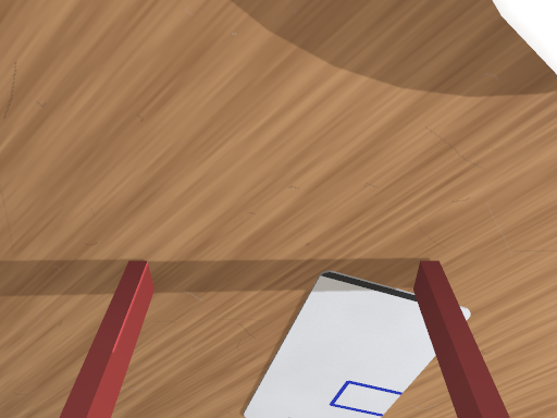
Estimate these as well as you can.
The side offset from the fingertips to the card works out to 1 in right.
